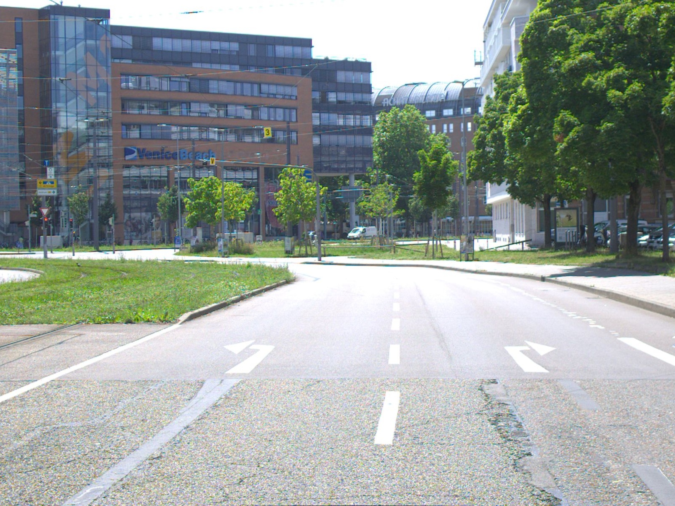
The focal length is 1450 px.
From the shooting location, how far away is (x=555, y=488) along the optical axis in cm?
832

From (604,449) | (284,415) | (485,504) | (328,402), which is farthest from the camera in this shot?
(328,402)

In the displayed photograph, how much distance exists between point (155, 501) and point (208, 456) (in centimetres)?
170

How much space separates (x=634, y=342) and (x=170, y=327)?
6.93 metres

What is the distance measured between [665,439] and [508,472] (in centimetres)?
194

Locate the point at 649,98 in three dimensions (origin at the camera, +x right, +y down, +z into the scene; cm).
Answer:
(961, -473, 4448)

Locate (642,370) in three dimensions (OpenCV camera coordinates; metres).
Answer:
(3.29, 1.26, 15.61)

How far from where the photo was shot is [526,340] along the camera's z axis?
20339mm

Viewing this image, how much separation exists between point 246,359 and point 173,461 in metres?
7.44

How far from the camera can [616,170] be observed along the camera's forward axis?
54627 millimetres

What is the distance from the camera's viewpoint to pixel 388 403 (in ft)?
40.4

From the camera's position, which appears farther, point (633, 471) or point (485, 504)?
point (633, 471)

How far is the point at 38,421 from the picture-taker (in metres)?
11.3

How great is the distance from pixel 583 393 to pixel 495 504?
18.4 ft

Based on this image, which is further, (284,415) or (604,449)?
(284,415)

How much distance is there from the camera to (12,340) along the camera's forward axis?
774 inches

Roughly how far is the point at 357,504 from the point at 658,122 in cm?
4076

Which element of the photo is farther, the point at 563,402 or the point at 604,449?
the point at 563,402

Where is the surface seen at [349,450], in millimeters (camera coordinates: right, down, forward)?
(82, 1330, 9776)

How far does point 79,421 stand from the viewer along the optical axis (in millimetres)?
11283

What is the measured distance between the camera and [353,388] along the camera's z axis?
13.3 m

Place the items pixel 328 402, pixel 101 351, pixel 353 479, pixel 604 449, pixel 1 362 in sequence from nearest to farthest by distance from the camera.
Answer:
pixel 353 479 < pixel 604 449 < pixel 328 402 < pixel 1 362 < pixel 101 351

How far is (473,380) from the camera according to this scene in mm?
14117
